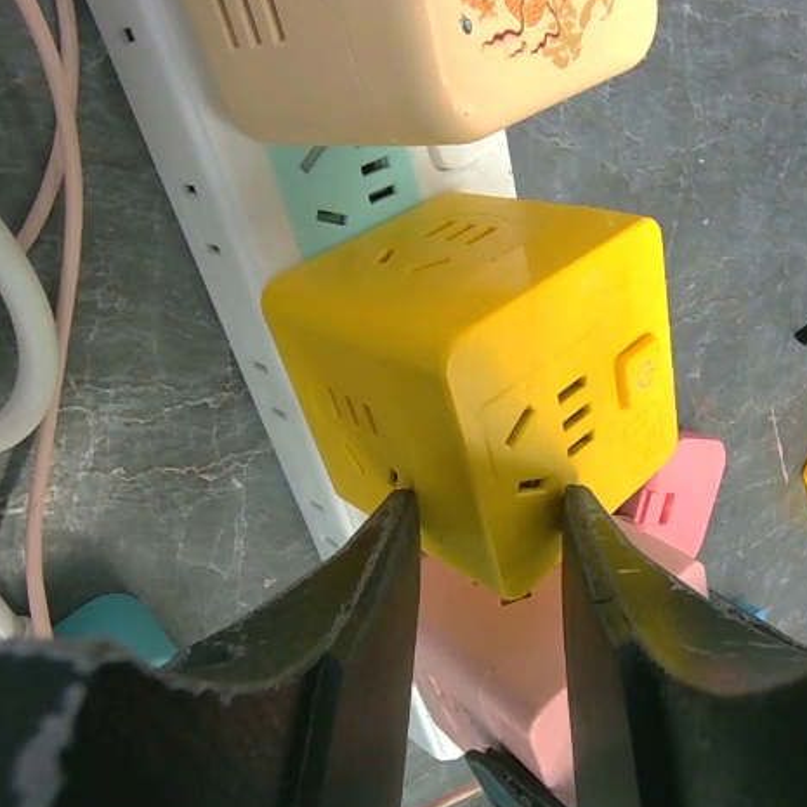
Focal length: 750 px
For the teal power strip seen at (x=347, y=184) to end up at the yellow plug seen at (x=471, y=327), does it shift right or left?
Right.
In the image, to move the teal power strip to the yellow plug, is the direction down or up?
Down.
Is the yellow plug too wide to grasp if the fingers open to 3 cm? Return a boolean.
True
